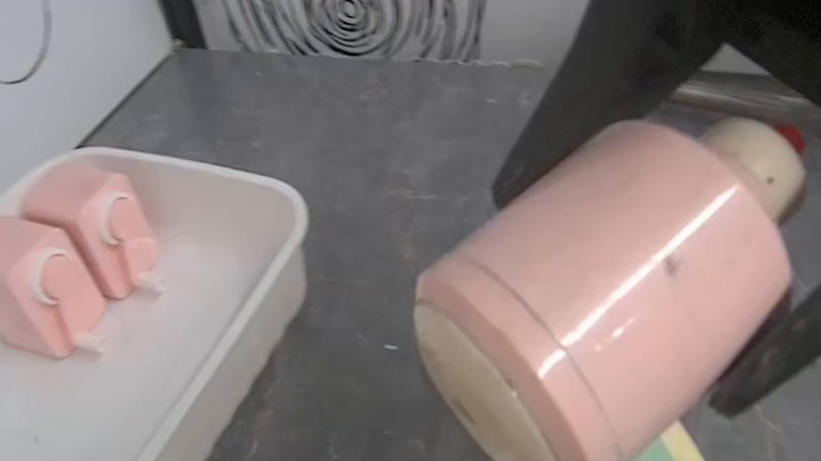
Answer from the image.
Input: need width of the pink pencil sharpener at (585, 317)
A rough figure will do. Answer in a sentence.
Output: Width-wise, the pink pencil sharpener at (585, 317) comes in at 5 centimetres.
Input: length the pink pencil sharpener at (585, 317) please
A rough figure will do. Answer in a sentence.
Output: The maximum extent of the pink pencil sharpener at (585, 317) is roughly 9 centimetres.
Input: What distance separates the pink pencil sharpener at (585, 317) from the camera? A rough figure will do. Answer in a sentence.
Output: The distance between the lens and the pink pencil sharpener at (585, 317) is 12 centimetres.
